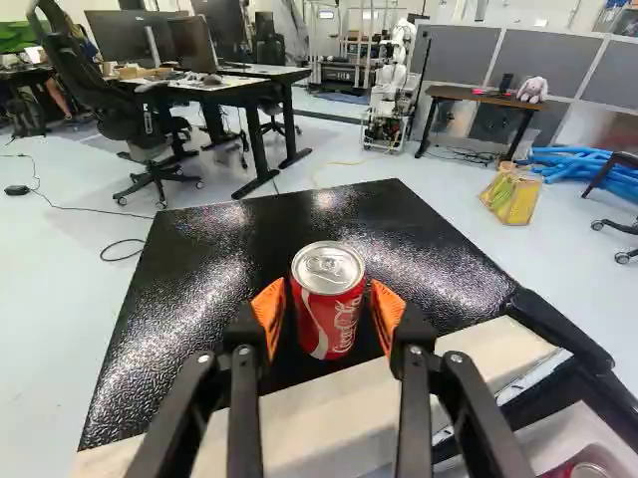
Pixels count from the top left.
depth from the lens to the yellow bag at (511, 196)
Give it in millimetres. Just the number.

1723

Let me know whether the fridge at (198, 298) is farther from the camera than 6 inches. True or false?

true

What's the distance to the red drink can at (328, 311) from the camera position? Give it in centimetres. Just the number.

17.2

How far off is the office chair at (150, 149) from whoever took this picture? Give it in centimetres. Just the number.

164.2

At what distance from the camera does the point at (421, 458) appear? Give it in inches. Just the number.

3.1

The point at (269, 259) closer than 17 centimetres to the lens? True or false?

false

